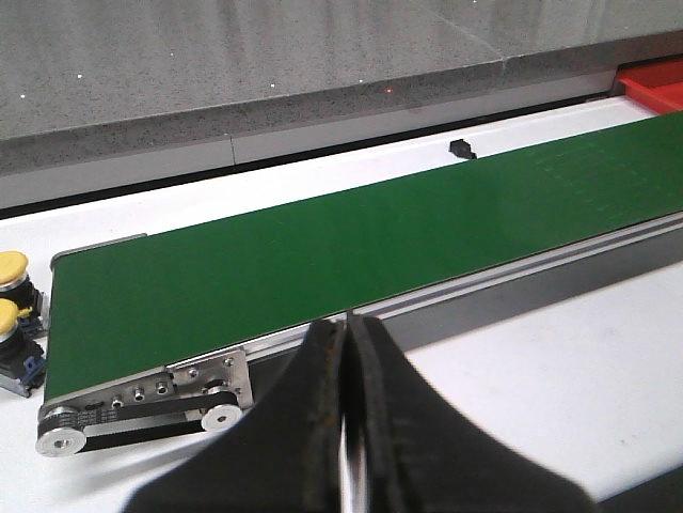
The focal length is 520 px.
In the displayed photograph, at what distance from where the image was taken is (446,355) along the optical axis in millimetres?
446

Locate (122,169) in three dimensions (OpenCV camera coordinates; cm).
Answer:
(-26.1, -7.8, 62.9)

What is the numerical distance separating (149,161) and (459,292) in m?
0.409

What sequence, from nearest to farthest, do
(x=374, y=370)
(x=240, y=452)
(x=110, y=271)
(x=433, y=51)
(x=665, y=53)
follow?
(x=240, y=452), (x=374, y=370), (x=110, y=271), (x=433, y=51), (x=665, y=53)

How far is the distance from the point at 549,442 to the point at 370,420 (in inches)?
14.36

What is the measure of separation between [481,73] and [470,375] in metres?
0.436

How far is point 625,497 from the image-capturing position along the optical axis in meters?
0.357

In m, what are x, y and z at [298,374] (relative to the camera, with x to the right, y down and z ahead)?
(-0.007, 0.023, 0.086)

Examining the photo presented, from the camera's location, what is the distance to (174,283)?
0.419 meters

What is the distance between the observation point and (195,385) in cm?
36.9

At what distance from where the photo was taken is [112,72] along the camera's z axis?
2.293 feet

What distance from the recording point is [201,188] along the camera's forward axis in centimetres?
65.1

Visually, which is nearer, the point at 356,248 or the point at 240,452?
the point at 240,452

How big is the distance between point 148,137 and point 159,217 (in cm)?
9.4

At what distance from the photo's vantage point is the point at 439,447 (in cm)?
6.4

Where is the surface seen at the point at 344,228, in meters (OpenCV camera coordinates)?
(0.002, -0.006, 0.469)

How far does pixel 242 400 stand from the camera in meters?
0.390

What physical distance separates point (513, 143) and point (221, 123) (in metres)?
0.389

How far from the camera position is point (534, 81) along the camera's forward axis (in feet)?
2.443

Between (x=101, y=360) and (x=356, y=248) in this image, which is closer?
(x=101, y=360)

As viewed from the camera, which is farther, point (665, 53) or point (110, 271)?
point (665, 53)

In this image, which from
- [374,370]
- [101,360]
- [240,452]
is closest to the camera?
[240,452]

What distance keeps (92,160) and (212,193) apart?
0.138 meters
